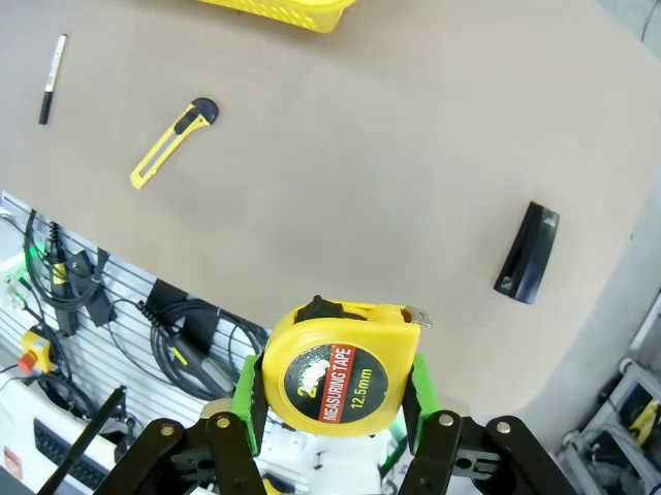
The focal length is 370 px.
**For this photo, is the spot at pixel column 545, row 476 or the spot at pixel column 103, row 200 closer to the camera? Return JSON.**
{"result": "spot at pixel column 545, row 476"}

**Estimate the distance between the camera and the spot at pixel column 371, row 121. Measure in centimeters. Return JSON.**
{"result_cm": 39.4}

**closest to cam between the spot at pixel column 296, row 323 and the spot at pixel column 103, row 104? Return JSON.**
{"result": "spot at pixel column 296, row 323"}

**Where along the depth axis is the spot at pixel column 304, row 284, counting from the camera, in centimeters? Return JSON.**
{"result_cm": 45.1}

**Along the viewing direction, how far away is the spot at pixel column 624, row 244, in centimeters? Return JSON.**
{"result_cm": 41.0}

